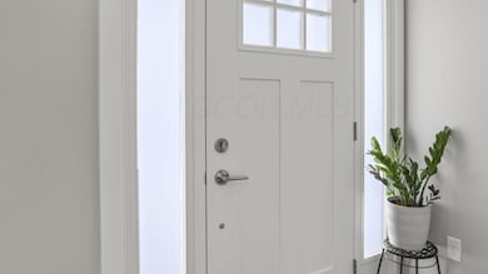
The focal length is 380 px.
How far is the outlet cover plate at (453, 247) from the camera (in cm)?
209.4
